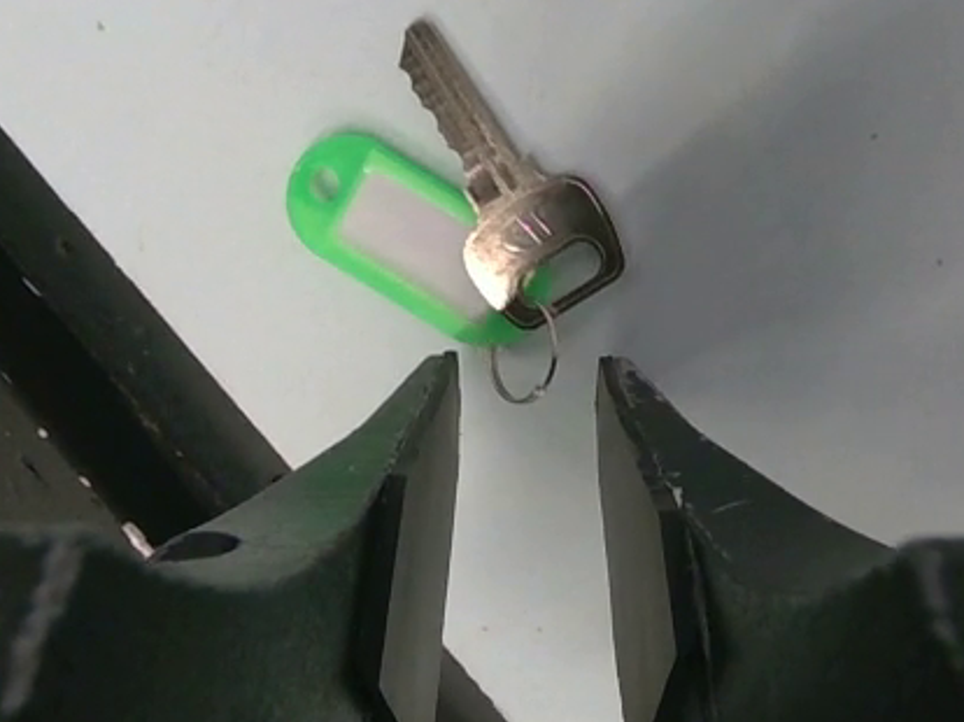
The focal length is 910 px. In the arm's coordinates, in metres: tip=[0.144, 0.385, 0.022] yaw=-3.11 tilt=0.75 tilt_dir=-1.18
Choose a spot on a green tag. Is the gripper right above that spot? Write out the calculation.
Green tag: pixel (366, 208)
Going straight down, the gripper lands at: (542, 362)
Offset right in the picture ~ -0.031 m
Offset up in the picture ~ 0.026 m
Picture right, in the arm's axes = (cos(yaw), sin(yaw)) = (cos(-3.11), sin(-3.11)) = (-1.000, -0.032)
Picture up, in the arm's axes = (-sin(yaw), cos(yaw)) = (0.032, -1.000)
Move = offset right * picture right + offset up * picture up = -0.031 * (-1.000, -0.032) + 0.026 * (0.032, -1.000) = (0.032, -0.025) m
Goal = tip + move = (0.144, 0.385) + (0.032, -0.025) = (0.176, 0.360) m
Length of the move = sqrt(0.032**2 + (-0.025)**2) = 0.041 m
Lined up (within 0.02 m)? 0.041 >= 0.02, so no
